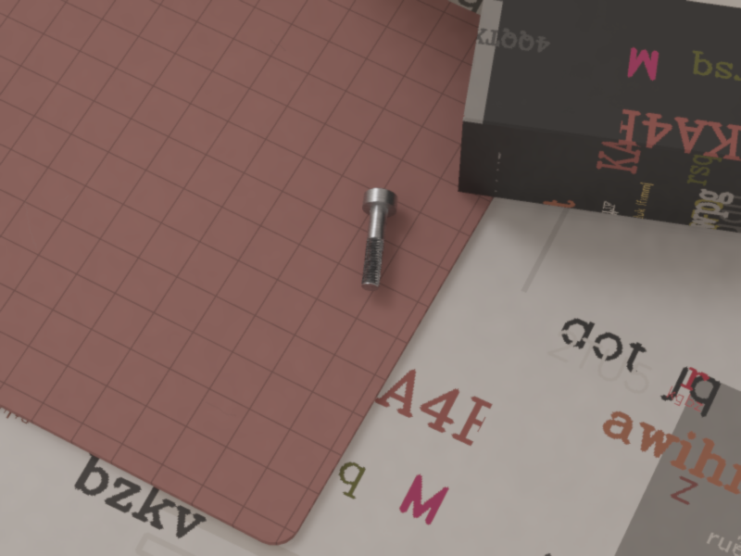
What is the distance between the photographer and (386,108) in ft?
2.50

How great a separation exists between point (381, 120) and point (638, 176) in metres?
0.09

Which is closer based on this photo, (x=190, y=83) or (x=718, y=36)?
(x=718, y=36)

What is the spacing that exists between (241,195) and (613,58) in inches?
5.17

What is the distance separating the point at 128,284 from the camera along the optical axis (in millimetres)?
734

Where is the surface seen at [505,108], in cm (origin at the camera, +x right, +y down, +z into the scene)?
(4.2, -5.3, 70.7)

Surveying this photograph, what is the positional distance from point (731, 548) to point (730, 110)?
0.447 feet

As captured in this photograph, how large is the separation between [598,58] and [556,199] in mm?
52

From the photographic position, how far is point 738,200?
0.72 metres

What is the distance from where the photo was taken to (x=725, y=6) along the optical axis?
72.4 cm

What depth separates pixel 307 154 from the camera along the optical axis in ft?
2.48

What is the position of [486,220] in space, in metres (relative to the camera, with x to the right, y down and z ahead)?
(0.039, -0.019, 0.748)

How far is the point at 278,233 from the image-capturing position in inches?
29.22

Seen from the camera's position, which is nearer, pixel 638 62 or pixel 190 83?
pixel 638 62

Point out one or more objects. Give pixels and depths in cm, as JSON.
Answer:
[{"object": "bolt", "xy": [379, 214], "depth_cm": 73.5}]

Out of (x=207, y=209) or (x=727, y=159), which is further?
(x=207, y=209)

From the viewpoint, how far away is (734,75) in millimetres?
713

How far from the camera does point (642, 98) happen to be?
2.326 ft
